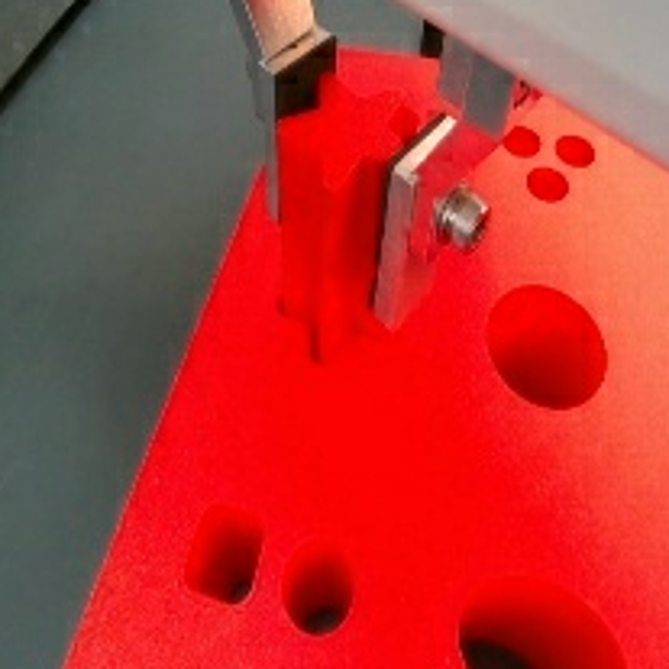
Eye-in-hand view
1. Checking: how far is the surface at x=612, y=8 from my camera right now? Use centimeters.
about 6.6cm
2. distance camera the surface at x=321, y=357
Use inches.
about 6.0in
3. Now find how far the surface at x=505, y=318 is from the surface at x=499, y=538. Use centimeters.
about 6.2cm
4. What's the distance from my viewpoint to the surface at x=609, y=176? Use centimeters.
about 19.2cm
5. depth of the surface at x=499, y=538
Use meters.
about 0.129m
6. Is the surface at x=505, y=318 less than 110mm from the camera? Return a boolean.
false
